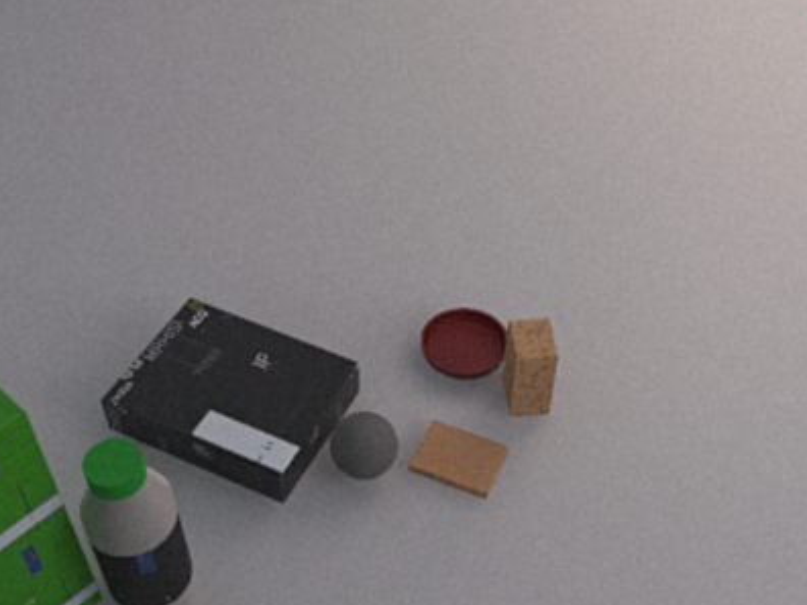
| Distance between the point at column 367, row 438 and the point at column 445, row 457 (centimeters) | 6.0 centimeters |
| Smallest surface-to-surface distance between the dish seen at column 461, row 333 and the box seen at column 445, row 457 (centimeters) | 3.8 centimeters |
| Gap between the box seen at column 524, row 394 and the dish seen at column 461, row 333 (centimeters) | 0.5 centimeters |
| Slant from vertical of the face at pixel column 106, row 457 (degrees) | 90 deg |
